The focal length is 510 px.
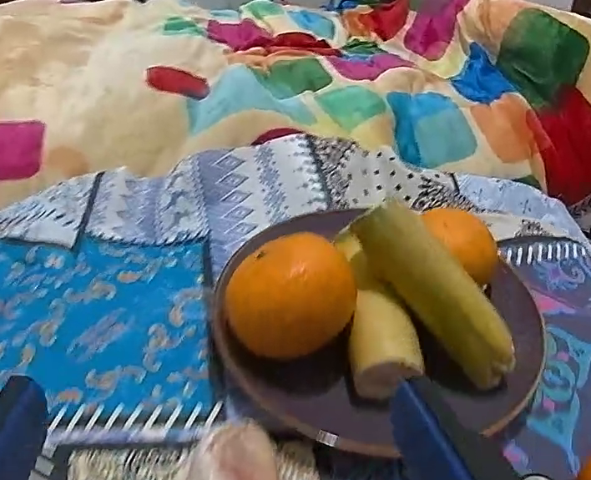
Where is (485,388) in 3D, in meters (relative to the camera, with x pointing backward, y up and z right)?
(-0.248, -0.076, 0.101)

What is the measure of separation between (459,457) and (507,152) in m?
0.595

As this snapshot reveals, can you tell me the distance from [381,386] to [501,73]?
2.172 feet

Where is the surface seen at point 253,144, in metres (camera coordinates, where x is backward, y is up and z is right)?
(-0.491, 0.093, -0.040)

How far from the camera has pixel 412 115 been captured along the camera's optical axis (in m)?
0.633

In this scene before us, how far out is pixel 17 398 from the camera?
87 mm

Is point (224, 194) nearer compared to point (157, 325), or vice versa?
point (157, 325)

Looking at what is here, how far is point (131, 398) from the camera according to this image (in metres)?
0.245

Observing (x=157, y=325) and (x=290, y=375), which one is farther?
(x=157, y=325)

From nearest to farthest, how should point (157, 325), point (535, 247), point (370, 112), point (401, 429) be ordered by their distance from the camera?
point (401, 429), point (157, 325), point (535, 247), point (370, 112)

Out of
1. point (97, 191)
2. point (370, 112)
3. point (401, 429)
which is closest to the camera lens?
point (401, 429)

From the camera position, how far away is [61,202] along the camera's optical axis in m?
0.434

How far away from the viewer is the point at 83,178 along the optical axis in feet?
1.522

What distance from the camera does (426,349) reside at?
27.6 centimetres

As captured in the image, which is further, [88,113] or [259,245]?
[88,113]

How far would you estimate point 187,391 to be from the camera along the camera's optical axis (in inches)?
10.01

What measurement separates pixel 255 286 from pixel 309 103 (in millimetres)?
430

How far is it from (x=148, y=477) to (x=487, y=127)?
0.581 meters

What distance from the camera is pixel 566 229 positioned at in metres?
0.590

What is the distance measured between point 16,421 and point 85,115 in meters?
0.509

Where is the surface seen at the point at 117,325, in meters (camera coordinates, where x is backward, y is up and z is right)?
(-0.282, -0.050, -0.102)

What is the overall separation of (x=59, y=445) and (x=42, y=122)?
411mm

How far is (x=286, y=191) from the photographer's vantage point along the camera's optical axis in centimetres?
46.6
